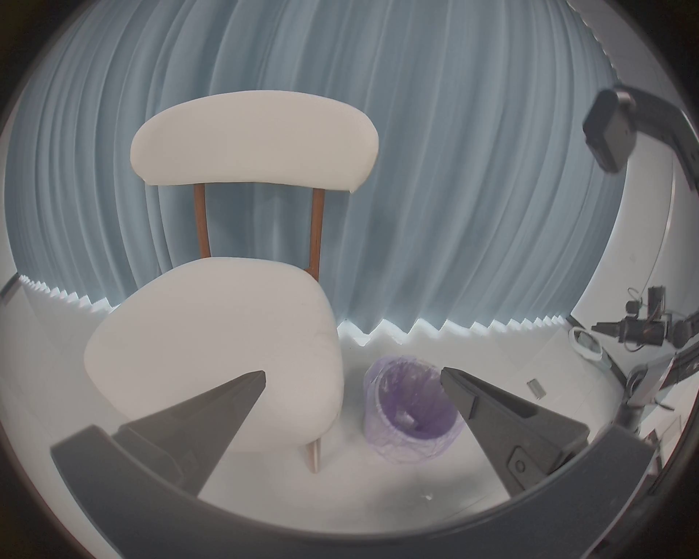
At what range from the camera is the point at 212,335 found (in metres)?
0.231

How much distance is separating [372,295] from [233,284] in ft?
1.765

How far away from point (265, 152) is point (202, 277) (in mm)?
278

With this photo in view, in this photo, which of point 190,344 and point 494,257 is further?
point 494,257

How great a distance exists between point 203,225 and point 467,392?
0.590 metres

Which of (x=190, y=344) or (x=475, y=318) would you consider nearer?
(x=190, y=344)

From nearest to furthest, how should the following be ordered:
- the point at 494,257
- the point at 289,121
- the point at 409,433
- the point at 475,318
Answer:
the point at 289,121, the point at 409,433, the point at 494,257, the point at 475,318

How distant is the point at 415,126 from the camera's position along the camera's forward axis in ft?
1.418

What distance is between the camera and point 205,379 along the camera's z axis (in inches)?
6.90

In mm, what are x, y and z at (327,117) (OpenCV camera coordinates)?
(-36, -276, 259)

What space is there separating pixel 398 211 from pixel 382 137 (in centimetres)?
24.9

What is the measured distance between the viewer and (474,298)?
90.3 cm

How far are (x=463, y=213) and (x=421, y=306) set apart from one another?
0.424m

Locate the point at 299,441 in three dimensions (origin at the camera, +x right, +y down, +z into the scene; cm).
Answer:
(-5.0, 16.5, 15.5)

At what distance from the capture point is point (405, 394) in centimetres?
52.3

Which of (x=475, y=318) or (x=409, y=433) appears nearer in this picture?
(x=409, y=433)

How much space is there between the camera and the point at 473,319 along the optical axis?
3.116 ft

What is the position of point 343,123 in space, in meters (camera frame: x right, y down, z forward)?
(-0.008, -0.263, 0.262)

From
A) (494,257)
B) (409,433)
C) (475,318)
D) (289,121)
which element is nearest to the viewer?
(289,121)

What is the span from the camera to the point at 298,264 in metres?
0.713

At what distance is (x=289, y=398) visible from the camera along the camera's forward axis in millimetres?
186

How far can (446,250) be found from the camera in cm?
65.5

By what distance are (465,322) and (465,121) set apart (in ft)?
3.236
